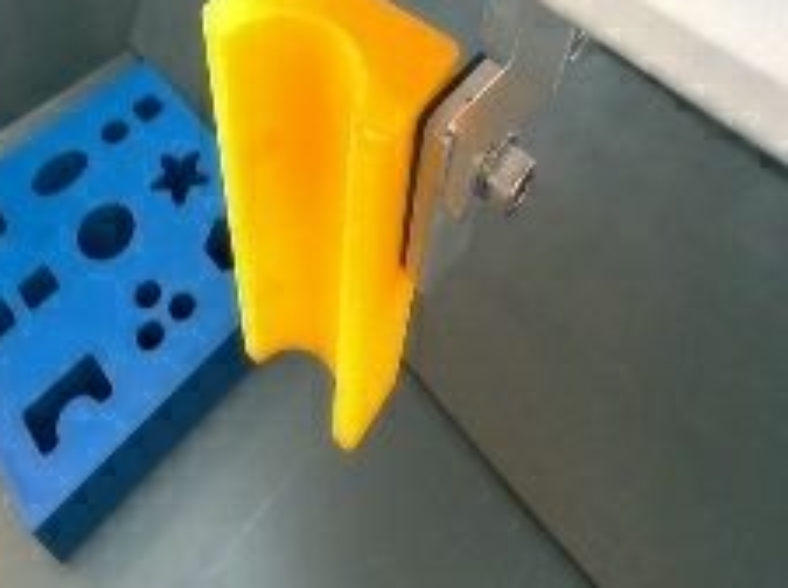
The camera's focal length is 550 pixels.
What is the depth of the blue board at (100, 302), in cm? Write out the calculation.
True size ≈ 23.0 cm
Opposite edges: (2, 161), (188, 429)
Size in pixels = √((188 - 2)² + (429 - 161)²) = 326 px
Depth = focal length · true size / size in pixels = 550 · 23.0 / 326 = 38.8 cm
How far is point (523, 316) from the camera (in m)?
0.37
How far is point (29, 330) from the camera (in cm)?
37.2
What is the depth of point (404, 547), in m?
0.36
